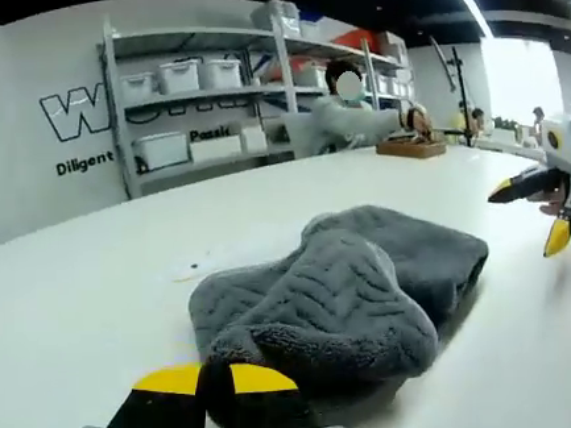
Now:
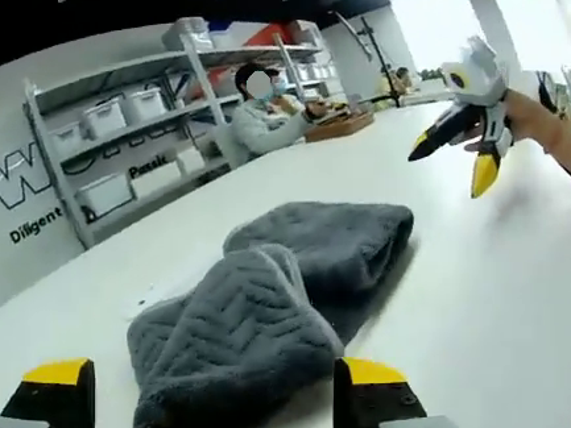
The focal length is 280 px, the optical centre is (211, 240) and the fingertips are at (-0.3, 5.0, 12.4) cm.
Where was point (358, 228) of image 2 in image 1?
[444, 250]
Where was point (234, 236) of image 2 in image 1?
[318, 223]
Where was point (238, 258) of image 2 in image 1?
[339, 233]
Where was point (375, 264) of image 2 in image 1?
[458, 289]
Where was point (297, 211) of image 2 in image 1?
[380, 216]
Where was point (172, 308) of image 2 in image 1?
[257, 275]
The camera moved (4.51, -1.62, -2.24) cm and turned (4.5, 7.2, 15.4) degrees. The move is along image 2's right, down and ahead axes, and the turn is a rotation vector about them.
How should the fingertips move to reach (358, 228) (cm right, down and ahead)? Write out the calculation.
In image 1: (444, 250)
Lens distortion: too large to triangulate
Depth ≈ 22.5 cm
Right of the camera ≈ 13.1 cm
Down from the camera ≈ -1.0 cm
From the fingertips = (right, down, depth) − fingertips = (13.1, -1.0, 22.5) − (-0.3, 5.0, 12.4) = (13.4, -6.0, 10.1) cm
Would closing now pinch that exact spot? no
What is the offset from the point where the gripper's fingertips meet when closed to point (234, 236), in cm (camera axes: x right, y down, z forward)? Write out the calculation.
In image 1: (318, 223)
Lens distortion: too large to triangulate
Depth ≈ 30.5 cm
Right of the camera = (x − centre x) × depth / focal length = (234 − 211) × 30.5 / 280 = 2.5 cm
Down from the camera = (y − centre y) × depth / focal length = (236 − 240) × 30.5 / 280 = -0.4 cm
From the fingertips = (right, down, depth) − fingertips = (2.5, -0.4, 30.5) − (-0.3, 5.0, 12.4) = (2.8, -5.4, 18.1) cm
Would closing now pinch that exact spot? no
